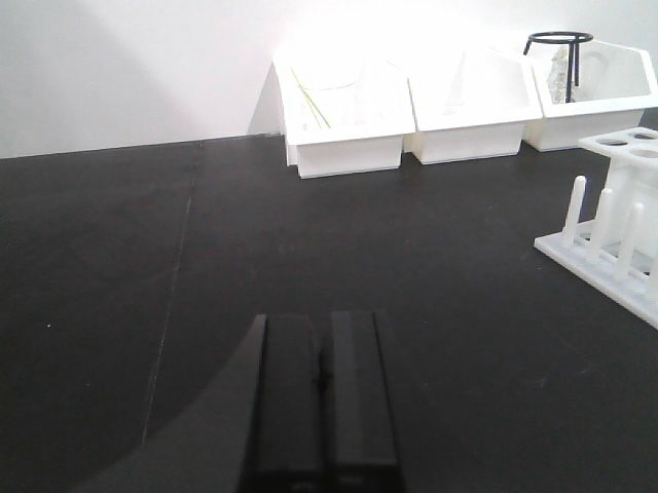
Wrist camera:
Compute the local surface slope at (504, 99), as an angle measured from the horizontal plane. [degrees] 79 degrees
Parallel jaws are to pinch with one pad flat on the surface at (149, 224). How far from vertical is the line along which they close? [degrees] 0 degrees
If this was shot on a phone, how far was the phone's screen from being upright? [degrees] 30 degrees
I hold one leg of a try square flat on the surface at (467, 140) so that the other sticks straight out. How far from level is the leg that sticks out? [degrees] 13 degrees
